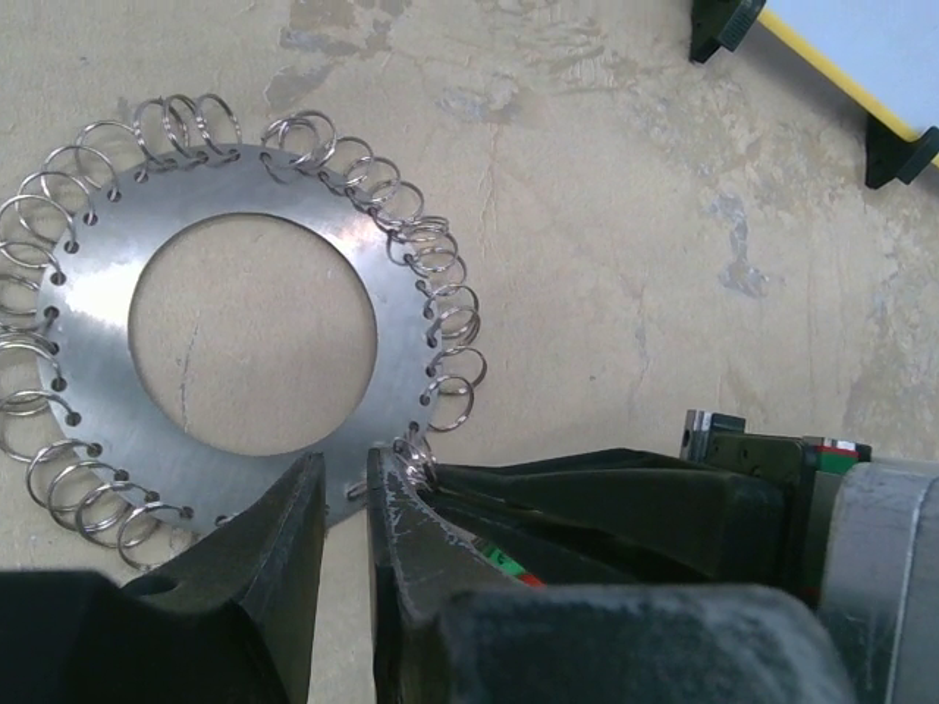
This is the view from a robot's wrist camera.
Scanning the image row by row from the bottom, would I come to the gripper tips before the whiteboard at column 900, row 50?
Yes.
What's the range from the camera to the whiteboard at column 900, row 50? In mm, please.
334 millimeters.
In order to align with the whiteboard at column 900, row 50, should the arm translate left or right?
Right.
